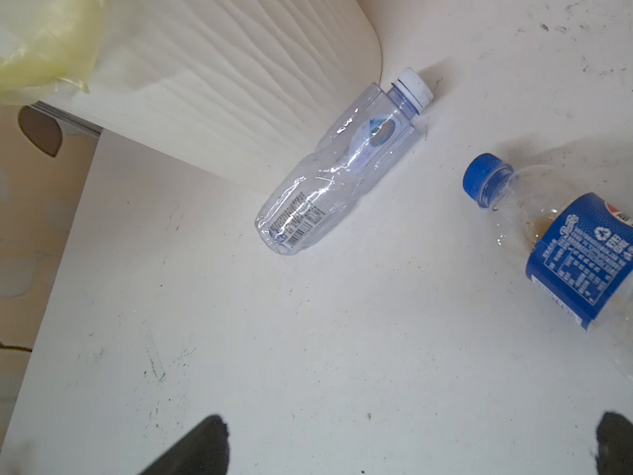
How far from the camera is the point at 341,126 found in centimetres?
30.2

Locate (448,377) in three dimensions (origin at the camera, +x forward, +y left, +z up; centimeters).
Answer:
(24.0, -9.1, -8.9)

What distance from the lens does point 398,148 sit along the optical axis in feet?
1.007

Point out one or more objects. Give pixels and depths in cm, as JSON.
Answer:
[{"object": "white cap", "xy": [413, 90], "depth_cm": 28.4}, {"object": "blue-label bottle", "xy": [599, 263], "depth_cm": 14.7}]

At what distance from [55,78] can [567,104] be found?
31.6cm

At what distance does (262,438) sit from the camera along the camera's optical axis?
335mm

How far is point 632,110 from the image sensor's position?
0.203 meters

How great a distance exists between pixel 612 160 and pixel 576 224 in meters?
0.089

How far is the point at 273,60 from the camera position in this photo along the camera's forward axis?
28.3 centimetres

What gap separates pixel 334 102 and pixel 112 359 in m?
0.407

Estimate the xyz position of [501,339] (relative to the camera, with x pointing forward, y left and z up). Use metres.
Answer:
(0.223, -0.121, -0.063)

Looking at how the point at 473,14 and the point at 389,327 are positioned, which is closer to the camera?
the point at 389,327

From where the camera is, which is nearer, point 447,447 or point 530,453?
point 530,453

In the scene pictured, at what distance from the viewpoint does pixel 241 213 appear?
0.453m

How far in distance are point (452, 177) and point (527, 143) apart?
0.201ft

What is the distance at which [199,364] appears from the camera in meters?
0.418

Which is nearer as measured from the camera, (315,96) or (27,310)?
(315,96)

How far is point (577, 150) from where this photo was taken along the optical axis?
22.0cm
